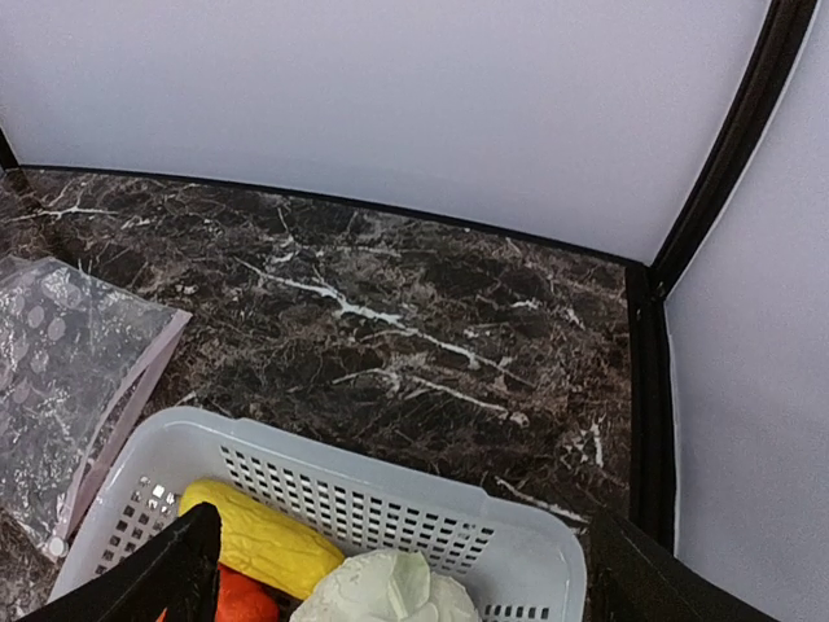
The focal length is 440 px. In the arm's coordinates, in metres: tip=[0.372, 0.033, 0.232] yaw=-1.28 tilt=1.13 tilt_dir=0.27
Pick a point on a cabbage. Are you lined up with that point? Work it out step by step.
Cabbage: pixel (381, 586)
Spot straight below the gripper: (396, 581)
Offset right in the picture ~ -0.007 m
Offset up in the picture ~ -0.003 m
Picture right, in the arm's axes = (cos(yaw), sin(yaw)) = (cos(-1.28), sin(-1.28)) = (0.287, -0.958)
Picture up, in the arm's axes = (-sin(yaw), cos(yaw)) = (0.958, 0.287)
Move = offset right * picture right + offset up * picture up = -0.007 * (0.287, -0.958) + (-0.003) * (0.958, 0.287) = (-0.005, 0.006) m
New position = tip + move = (0.372, 0.033) + (-0.005, 0.006) = (0.367, 0.039) m
Length of the move = sqrt((-0.005)**2 + 0.006**2) = 0.008 m
Lined up (within 0.02 m)? 0.008 < 0.02, so yes
